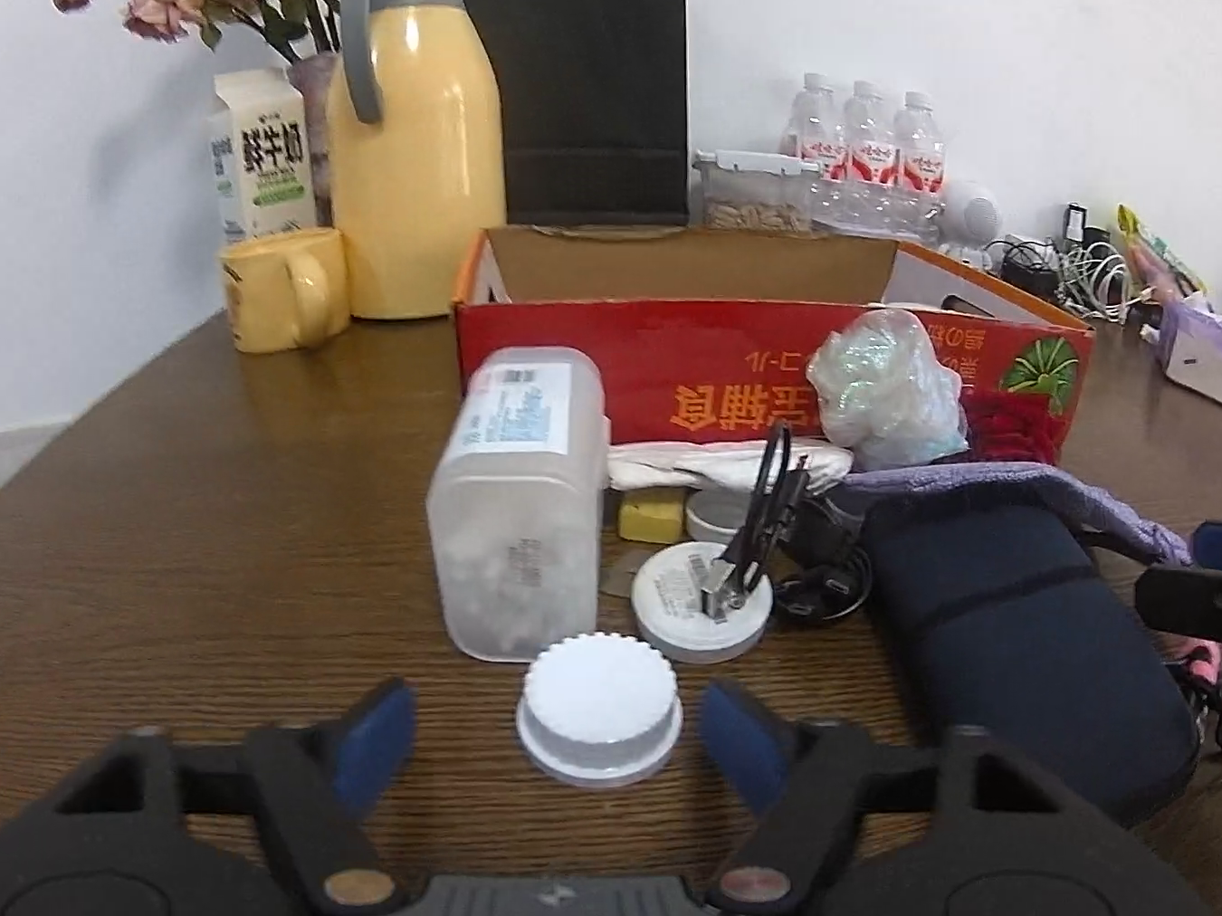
the white cap seen at (601, 712) z-depth ... 153 mm
width (the white cap seen at (601, 712)) ... 40 mm
